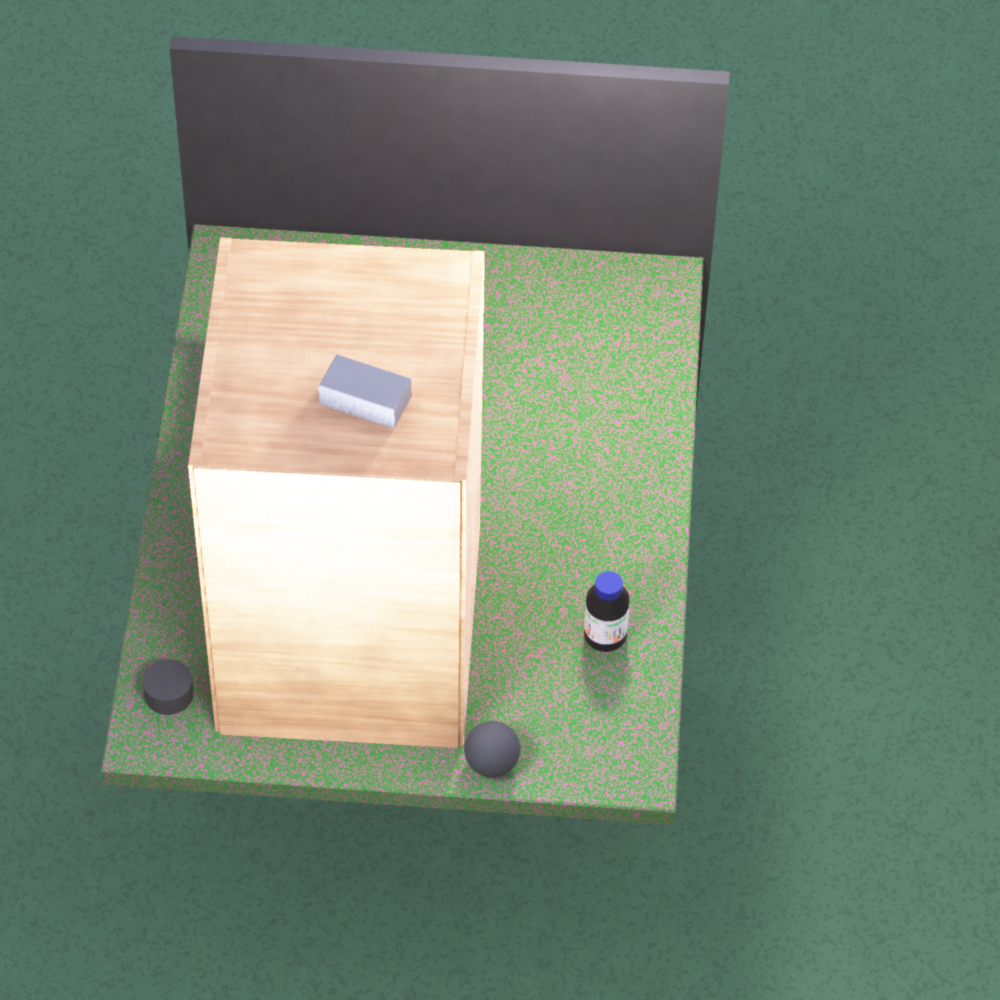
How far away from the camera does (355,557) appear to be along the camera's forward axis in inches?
131.90

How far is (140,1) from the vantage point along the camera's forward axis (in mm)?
5526

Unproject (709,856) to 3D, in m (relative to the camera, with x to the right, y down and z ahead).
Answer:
(0.286, 0.487, 4.579)

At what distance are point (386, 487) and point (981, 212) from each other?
224.8cm

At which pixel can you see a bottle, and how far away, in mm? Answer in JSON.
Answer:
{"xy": [606, 613], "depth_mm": 3647}

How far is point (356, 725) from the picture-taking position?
360.3 cm

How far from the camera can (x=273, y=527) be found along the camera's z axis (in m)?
3.317

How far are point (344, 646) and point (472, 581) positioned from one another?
208mm

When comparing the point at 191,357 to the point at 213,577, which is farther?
the point at 191,357

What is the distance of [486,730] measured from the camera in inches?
140.57

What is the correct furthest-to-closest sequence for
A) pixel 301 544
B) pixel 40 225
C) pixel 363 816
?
1. pixel 40 225
2. pixel 363 816
3. pixel 301 544

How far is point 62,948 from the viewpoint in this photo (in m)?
4.482

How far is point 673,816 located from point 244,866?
3.664 feet

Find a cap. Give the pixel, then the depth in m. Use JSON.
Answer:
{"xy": [168, 687], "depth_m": 3.634}

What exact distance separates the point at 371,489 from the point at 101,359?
6.217 ft

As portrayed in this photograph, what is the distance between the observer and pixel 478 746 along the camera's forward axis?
3565mm

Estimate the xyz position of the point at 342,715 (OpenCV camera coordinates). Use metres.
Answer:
(-0.169, 0.231, 3.588)

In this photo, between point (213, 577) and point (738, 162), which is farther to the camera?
point (738, 162)

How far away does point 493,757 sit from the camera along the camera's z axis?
11.686ft
